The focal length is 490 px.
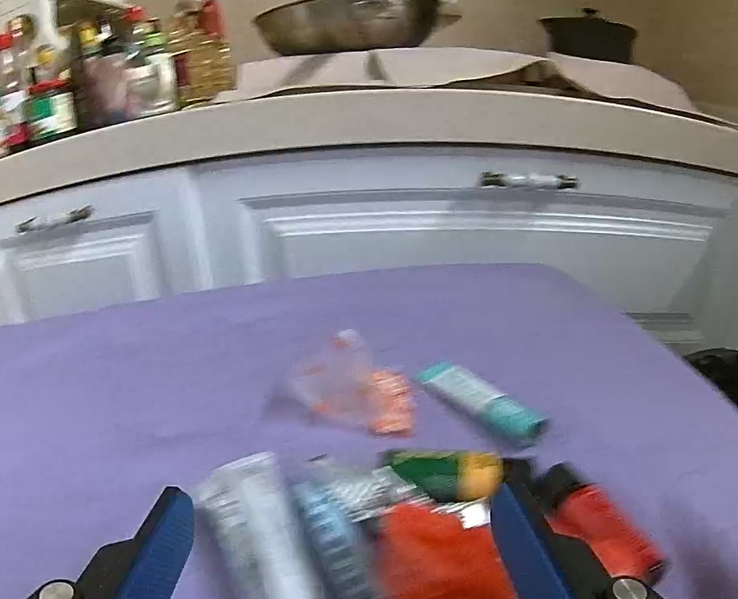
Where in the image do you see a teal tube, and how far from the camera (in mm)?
[481, 402], 254 mm

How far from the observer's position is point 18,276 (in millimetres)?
573

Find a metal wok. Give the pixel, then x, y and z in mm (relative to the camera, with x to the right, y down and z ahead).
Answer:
(355, 22), at (-14, -412, 643)

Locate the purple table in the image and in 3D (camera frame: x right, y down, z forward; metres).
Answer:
(14,437), at (-0.229, 0.082, 0.248)

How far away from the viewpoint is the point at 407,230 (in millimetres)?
579

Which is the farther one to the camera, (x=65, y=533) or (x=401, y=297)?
(x=401, y=297)

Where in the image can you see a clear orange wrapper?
(350, 382)

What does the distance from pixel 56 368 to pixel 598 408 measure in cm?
38.7

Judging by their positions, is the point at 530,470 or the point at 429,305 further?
the point at 429,305

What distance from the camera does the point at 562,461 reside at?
22.2 centimetres

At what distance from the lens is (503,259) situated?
1.944 feet

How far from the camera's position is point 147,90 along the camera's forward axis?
0.628m

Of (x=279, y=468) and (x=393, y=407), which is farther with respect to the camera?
(x=393, y=407)

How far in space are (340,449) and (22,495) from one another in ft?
0.590

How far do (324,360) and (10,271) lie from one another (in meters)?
0.588

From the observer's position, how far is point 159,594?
3.16 inches

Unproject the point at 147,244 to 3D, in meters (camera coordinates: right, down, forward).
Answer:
(-0.274, -0.075, 0.568)

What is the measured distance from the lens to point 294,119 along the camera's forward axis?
1.664ft

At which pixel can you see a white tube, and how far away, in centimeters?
[267,573], 14.1 centimeters

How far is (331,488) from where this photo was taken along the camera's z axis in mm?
189

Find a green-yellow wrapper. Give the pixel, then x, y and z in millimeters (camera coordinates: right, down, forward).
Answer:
(446, 472), at (33, 72, 196)

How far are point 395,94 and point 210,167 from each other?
8.83 inches

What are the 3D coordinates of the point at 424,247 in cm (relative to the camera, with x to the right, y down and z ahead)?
(6.6, -6.3, 58.7)
